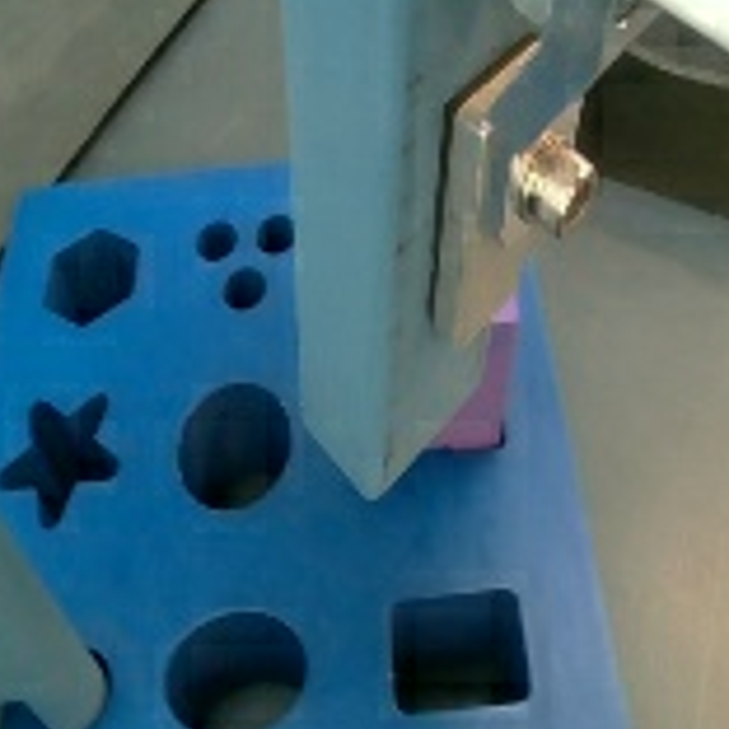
Q: How far does the point at column 207, row 240 lie from the point of view of this shot, in meters?
A: 0.327 m
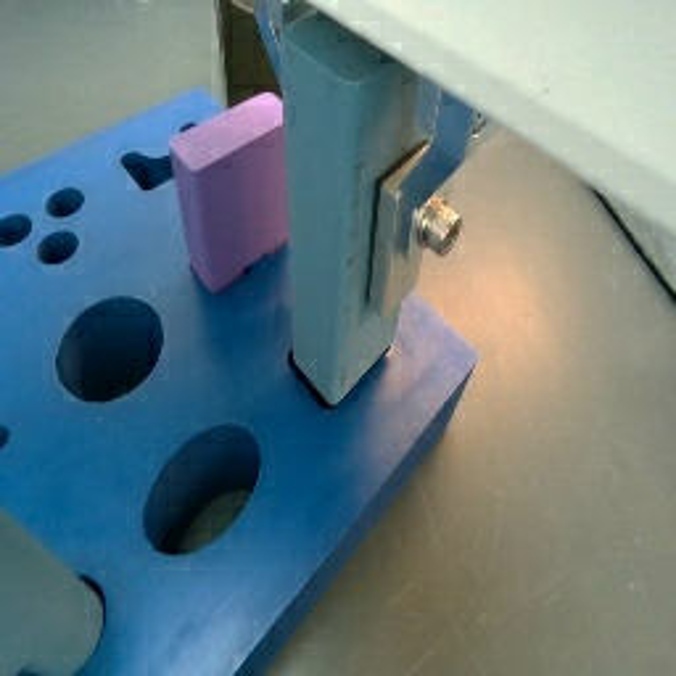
Q: How far does the point at column 555, row 571 lie from the point of view of this shot, in meters?
A: 0.195 m
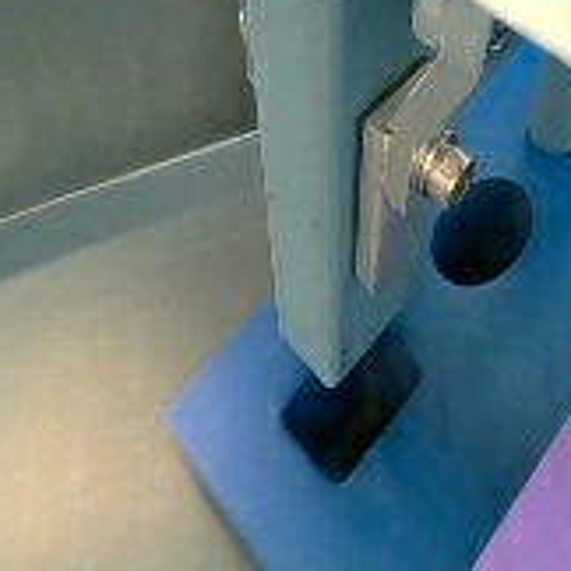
Q: How far does the point at column 51, row 93 lie from the point of view of this shot, in meters?
A: 0.289 m
